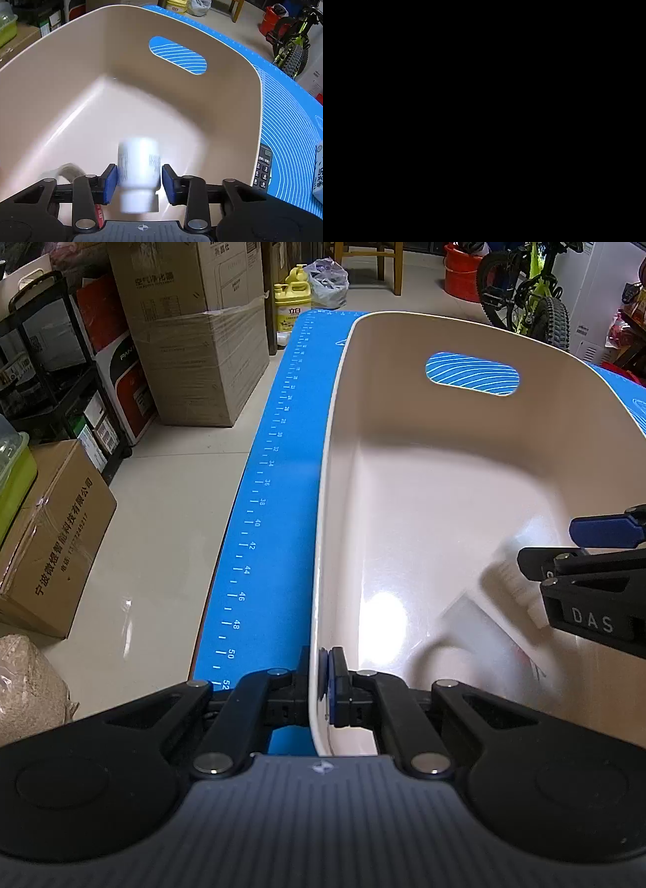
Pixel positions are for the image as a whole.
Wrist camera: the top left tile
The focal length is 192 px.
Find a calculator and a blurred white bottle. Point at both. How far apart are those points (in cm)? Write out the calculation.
Calculator: at (263, 170), depth ≈ 20.8 cm
Blurred white bottle: at (139, 170), depth ≈ 12.7 cm
Offset in the image plane ≈ 16.3 cm
Depth offset = 20.8 - 12.7 = 8.1 cm
Total distance = √(offset in the image plane² + depth offset²) = √(16.3² + 8.1²) = 18.2 cm
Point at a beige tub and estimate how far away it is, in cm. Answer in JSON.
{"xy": [47, 68], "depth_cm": 17.6}
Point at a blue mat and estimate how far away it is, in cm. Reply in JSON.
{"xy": [297, 109], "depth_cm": 34.0}
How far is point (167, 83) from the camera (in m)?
0.27
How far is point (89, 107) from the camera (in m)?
0.26
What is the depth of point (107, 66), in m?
0.27
